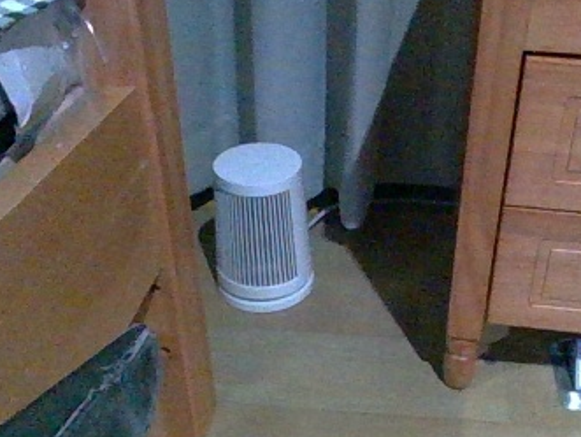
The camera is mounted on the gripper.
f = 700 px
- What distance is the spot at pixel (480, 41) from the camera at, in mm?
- 575 millimeters.
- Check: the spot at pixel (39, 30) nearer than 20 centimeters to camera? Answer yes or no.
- No.
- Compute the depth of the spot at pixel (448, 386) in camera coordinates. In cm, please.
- 80.8 centimeters.
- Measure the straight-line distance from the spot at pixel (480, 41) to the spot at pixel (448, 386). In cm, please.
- 41.9 centimeters.
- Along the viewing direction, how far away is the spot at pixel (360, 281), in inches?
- 39.1 inches.
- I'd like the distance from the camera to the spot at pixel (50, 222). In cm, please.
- 41.0 centimeters.
